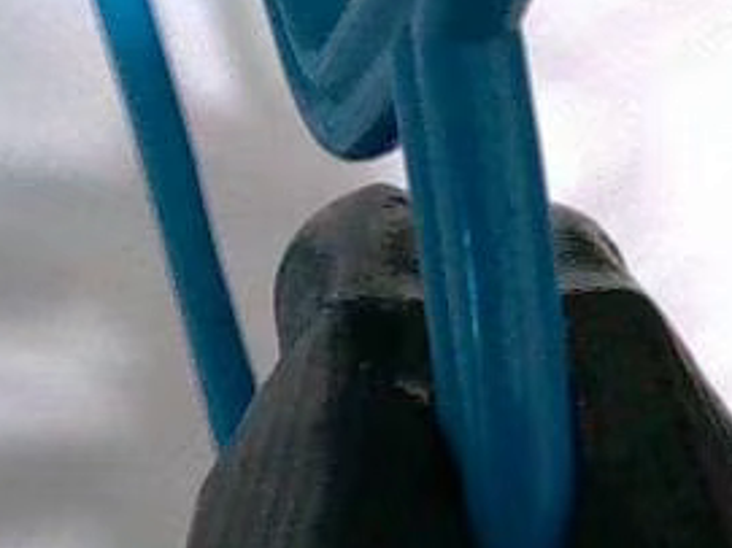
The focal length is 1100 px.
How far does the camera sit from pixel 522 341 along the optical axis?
0.206 feet

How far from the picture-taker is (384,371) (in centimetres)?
6.7

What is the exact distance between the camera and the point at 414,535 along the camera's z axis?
0.198 ft

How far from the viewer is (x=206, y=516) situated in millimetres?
66

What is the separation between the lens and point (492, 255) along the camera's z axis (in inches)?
2.48

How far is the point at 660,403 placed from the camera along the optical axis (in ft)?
0.220

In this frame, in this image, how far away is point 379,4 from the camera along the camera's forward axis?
72 millimetres
